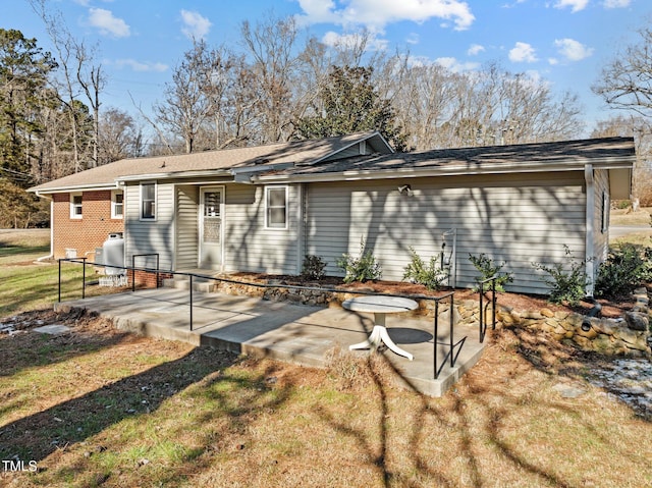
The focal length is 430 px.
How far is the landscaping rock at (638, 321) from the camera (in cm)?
561.3
